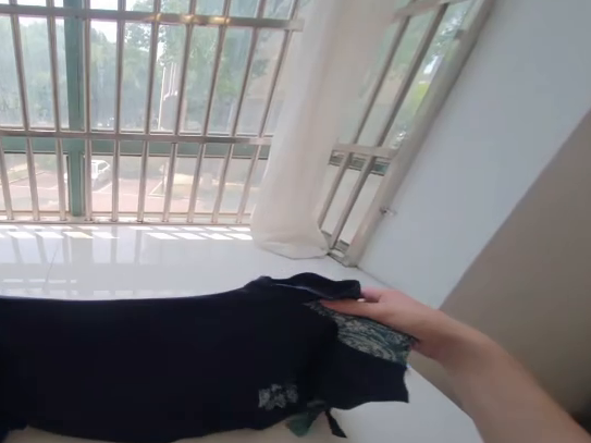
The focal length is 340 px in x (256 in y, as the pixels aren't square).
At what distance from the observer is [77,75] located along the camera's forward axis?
926 mm

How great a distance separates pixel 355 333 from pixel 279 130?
98.6 centimetres

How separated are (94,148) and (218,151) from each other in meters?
0.44

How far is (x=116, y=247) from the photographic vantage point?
121.9 centimetres

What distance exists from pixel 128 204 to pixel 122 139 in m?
0.31

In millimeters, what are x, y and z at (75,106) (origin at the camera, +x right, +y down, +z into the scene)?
(-673, -520, 973)

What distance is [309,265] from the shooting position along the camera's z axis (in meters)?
1.22

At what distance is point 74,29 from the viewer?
87.0 centimetres

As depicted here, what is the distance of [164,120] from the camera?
3.599ft

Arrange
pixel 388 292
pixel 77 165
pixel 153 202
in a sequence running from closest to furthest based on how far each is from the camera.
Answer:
1. pixel 388 292
2. pixel 77 165
3. pixel 153 202

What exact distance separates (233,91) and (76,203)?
2.408 ft

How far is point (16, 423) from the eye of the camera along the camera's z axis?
0.27 meters

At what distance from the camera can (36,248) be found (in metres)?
1.09

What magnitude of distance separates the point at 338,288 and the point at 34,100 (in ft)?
3.82

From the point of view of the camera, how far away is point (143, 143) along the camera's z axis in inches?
43.01

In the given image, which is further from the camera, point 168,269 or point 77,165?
point 168,269

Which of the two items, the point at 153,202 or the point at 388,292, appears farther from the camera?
the point at 153,202

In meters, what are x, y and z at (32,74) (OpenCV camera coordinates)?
(-0.753, -0.618, 0.862)

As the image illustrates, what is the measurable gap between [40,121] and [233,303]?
1.11 meters

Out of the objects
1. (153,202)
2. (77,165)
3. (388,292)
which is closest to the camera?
(388,292)

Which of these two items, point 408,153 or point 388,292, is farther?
point 408,153

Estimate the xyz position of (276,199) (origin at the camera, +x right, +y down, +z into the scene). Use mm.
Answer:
(-62, -93, 1200)

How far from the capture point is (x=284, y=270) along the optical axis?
1243 mm
